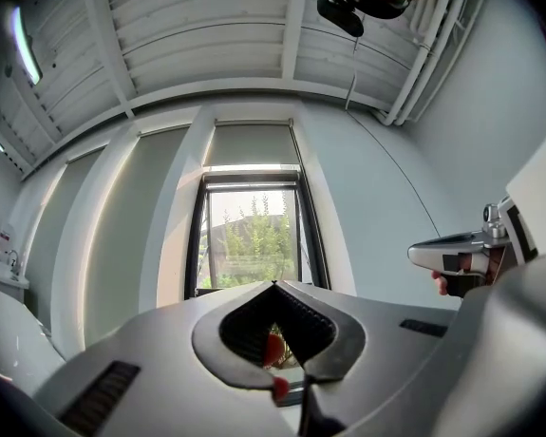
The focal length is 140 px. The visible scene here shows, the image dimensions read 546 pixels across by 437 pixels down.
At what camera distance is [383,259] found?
1.750 feet

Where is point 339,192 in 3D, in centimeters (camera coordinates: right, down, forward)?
(33.4, -13.0, 67.1)

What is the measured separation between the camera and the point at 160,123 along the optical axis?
1.049 m

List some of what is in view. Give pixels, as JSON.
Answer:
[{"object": "white slatted ceiling", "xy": [214, 23]}]

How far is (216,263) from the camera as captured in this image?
1037mm

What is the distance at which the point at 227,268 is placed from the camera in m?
1.047

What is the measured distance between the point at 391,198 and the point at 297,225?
66.5 cm

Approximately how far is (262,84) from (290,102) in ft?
0.996

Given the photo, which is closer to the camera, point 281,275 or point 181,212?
point 181,212

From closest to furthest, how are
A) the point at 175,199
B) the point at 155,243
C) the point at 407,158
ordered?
the point at 155,243 < the point at 175,199 < the point at 407,158

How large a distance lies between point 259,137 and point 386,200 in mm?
1078

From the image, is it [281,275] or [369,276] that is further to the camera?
[281,275]

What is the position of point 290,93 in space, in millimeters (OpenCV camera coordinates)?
(171, -1315, 1199)

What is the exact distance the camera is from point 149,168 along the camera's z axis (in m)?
0.916

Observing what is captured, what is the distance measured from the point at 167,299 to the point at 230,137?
1.220 m

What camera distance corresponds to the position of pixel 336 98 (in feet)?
3.935

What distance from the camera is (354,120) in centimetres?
109.4

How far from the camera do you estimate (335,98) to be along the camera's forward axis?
1.199 meters
